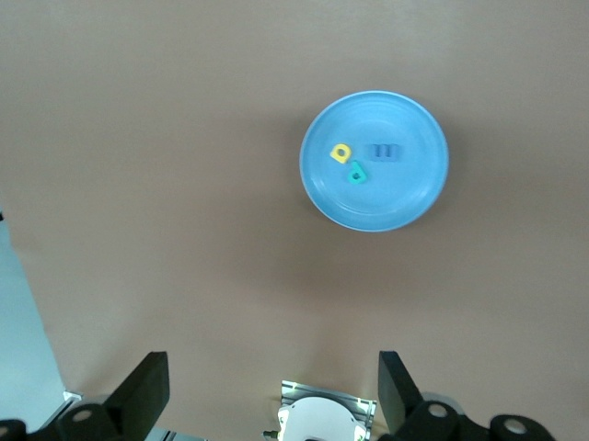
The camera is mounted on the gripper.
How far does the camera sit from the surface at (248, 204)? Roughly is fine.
0.58 meters
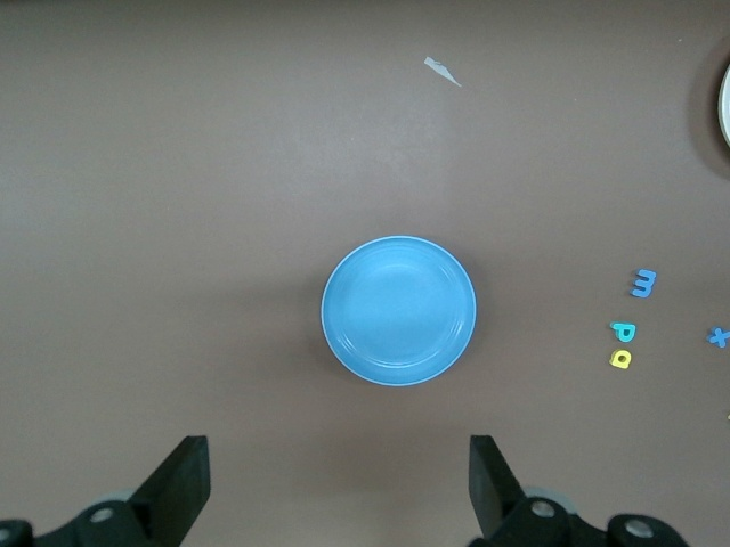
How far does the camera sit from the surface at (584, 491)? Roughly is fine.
0.64 meters
